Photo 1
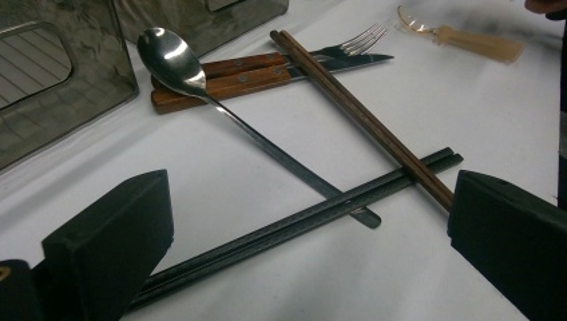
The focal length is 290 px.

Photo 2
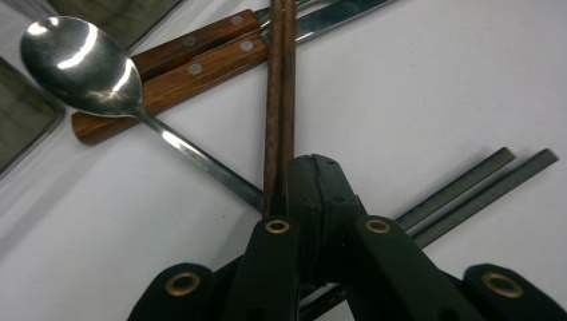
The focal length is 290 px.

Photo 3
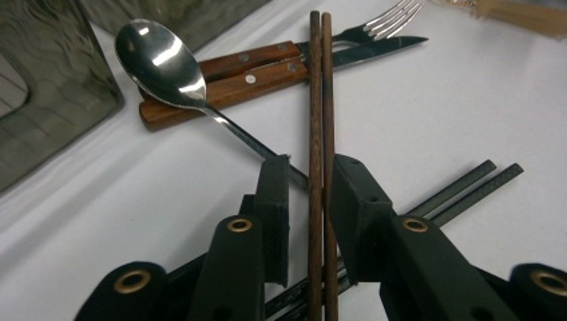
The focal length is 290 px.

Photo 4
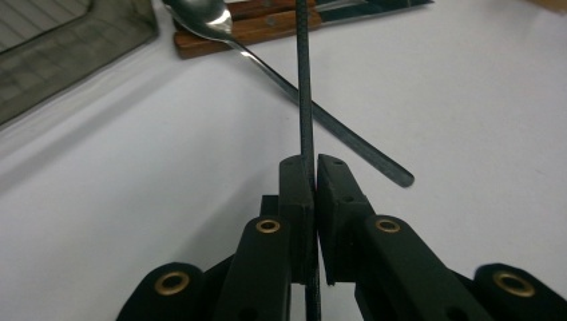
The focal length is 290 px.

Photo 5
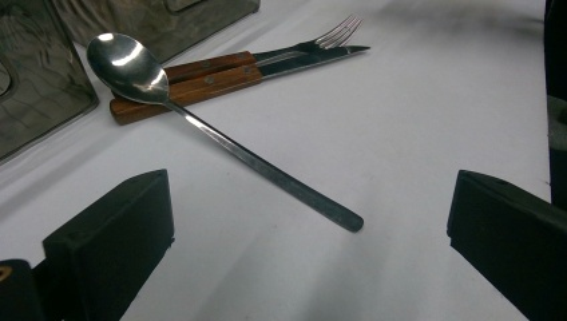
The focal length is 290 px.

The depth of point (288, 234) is 14.0 centimetres.
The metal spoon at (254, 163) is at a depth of 16.3 centimetres.
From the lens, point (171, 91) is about 18.2 centimetres away.
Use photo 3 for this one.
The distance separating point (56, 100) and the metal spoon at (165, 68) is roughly 4.8 centimetres.
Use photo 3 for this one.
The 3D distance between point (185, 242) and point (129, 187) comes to 3.8 centimetres.
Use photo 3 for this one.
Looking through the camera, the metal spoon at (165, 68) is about 14.2 centimetres away.
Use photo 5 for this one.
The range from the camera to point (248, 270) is 12.7 centimetres.
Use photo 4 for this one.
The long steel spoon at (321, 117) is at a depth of 16.5 centimetres.
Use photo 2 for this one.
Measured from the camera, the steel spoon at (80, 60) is 12.1 centimetres away.
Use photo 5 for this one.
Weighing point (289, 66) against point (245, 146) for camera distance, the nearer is point (245, 146).
